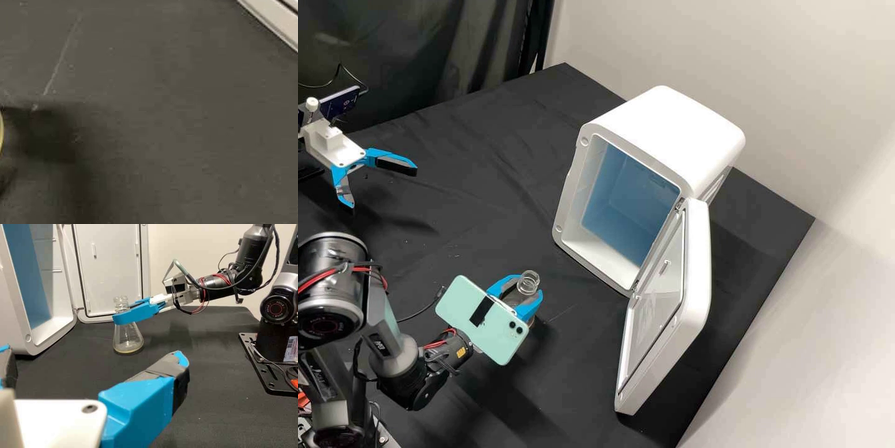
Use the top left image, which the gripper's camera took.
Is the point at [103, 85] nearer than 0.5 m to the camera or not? yes
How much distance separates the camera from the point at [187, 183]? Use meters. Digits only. 0.23
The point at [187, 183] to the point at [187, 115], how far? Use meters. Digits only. 0.04
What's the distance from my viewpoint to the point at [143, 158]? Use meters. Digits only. 0.24
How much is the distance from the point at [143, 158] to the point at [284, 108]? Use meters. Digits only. 0.09
